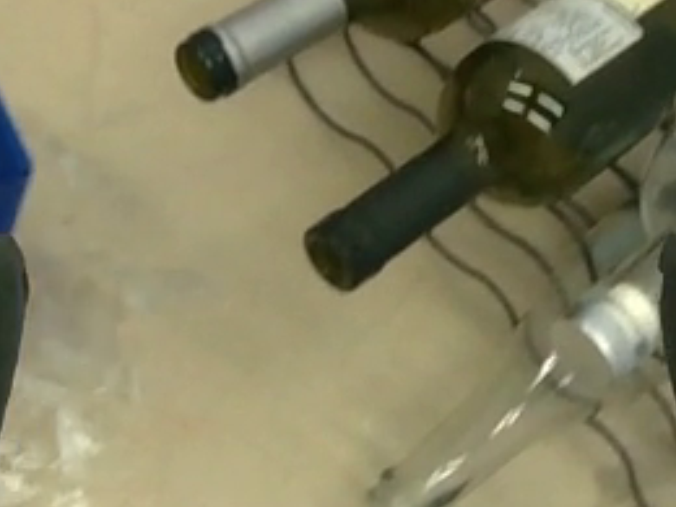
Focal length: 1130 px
Say the depth of pixel (560, 50). No need to be exact.

453 mm

Where along the depth axis is pixel (219, 308), counting from the camera? No need to be exact.

565 mm

As seen in the photo, which lies farther from the camera: pixel (6, 383) or pixel (419, 133)?

pixel (419, 133)

In this picture, how far from the camera is pixel (352, 305)? No need to be exact.

583 mm

Work out how far pixel (607, 464) is from the camera's viewpoint. No need to be exact.

590 mm

What is the distance between the camera and pixel (219, 165)? No need to be exact.

591 mm

